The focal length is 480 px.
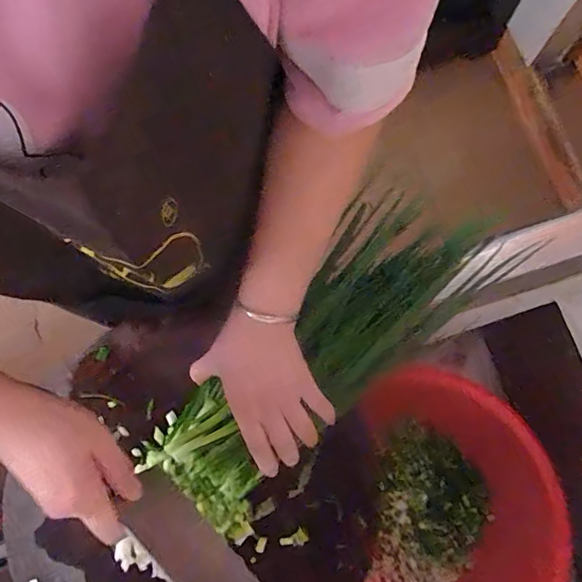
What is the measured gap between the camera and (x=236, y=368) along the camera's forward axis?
426 mm

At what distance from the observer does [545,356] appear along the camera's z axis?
0.602 m

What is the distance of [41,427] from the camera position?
1.075 ft

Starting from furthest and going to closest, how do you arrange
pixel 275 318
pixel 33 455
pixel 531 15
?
pixel 531 15
pixel 275 318
pixel 33 455

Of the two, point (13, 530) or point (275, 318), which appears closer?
point (275, 318)

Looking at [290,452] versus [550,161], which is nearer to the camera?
[290,452]

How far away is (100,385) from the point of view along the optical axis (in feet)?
1.559

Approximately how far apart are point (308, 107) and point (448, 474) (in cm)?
62.1

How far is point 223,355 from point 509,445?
46.2cm

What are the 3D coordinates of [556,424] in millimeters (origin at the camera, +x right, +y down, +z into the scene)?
(334, 168, 605)

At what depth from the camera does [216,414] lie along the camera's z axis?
0.441 m

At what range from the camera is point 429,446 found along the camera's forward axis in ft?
2.460

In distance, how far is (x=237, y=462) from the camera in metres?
0.433

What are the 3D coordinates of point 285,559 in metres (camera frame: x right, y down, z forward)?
(-0.005, 0.250, 0.448)

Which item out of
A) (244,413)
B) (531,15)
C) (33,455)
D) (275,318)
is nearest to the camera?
(33,455)

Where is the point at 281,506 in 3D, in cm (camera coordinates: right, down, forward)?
(-0.9, 20.6, 45.8)

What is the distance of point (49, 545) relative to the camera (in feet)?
1.487

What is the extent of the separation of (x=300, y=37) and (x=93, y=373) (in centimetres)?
37.0

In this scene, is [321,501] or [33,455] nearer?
[33,455]

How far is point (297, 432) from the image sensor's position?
1.404 ft

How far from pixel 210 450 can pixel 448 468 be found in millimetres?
444

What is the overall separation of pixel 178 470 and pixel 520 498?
47.8cm

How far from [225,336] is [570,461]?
0.466 meters
